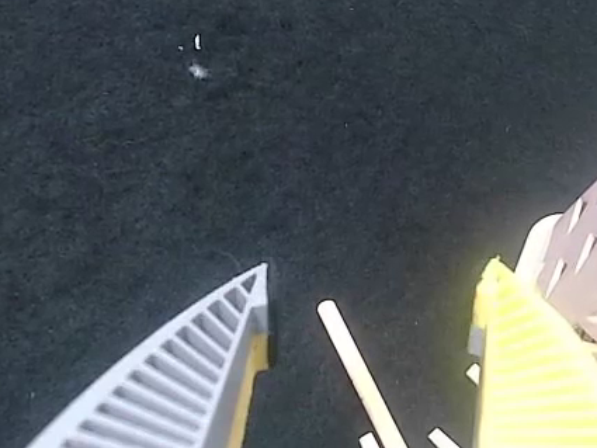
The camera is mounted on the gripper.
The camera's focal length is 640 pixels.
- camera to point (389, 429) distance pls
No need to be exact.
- 0.18 m
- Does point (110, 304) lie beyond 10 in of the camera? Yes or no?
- no
